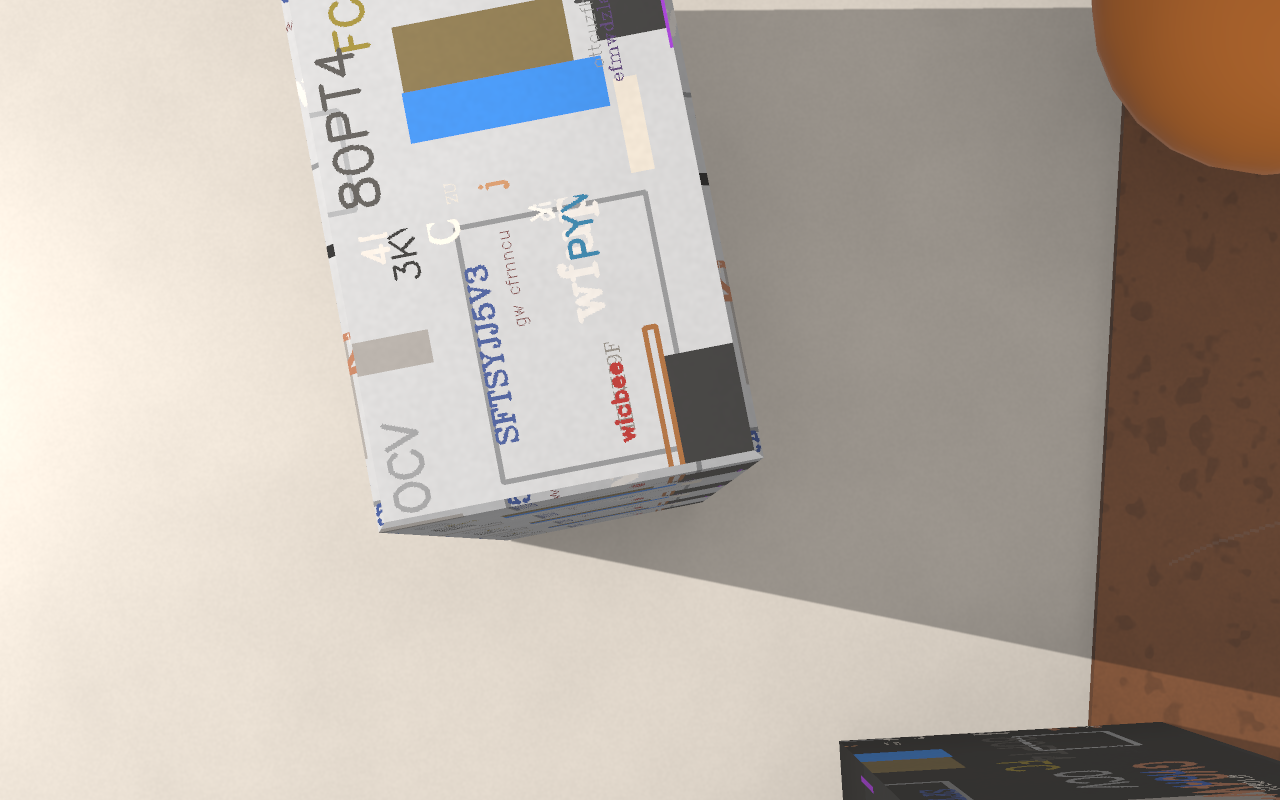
**Question:** At what distance from the camera does the box seen at 522,260 appear (mm)?
**Answer:** 176

**Question:** Estimate depth: pixel 402,39. (in mm)
**Answer:** 178

**Question:** Which is nearer to us in this shot, pixel 383,437 or pixel 1142,733?
**Answer:** pixel 383,437

**Question:** How far is it from pixel 1139,1 over to pixel 1142,733 (mm)?
**Answer:** 125

**Question:** How far is pixel 995,750 from me, looking through this camera (mm)?
**Answer:** 312

